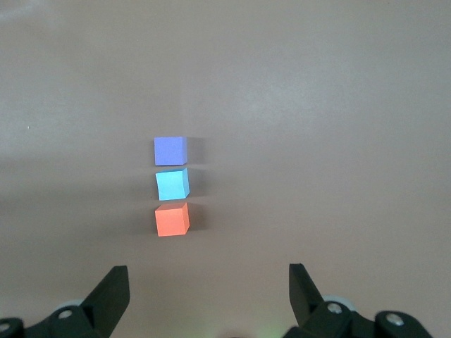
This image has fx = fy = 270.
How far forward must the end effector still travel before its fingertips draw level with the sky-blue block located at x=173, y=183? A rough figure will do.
43 cm
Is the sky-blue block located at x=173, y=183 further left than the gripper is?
yes
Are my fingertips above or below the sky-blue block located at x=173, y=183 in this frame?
below
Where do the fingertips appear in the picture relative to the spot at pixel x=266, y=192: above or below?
below
